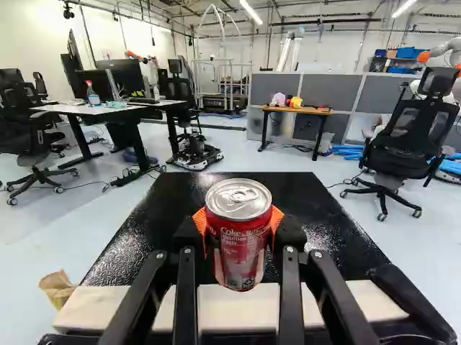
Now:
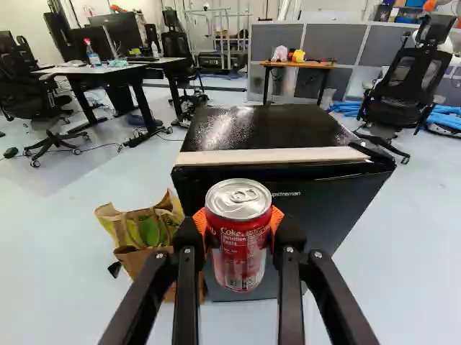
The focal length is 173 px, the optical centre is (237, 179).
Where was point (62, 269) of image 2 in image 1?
[3, 344]
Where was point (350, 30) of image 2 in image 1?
[346, 80]
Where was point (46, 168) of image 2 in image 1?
[23, 207]
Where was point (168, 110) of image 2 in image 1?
[166, 147]
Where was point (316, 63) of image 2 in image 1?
[314, 109]
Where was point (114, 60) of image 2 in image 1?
[113, 101]
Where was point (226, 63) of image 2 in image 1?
[229, 105]
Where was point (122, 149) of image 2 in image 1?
[108, 188]
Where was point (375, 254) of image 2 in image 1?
out of view
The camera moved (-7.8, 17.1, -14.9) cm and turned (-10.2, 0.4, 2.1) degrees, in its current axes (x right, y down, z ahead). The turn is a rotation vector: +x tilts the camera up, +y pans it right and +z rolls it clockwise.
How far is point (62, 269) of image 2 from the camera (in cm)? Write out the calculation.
Same point in image 1: (3, 344)
Lens distortion: too large to triangulate
Estimated depth ≈ 96.9 cm
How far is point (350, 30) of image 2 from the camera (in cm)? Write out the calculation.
Same point in image 1: (346, 80)
Lens distortion: too large to triangulate
Estimated depth ≈ 237.9 cm
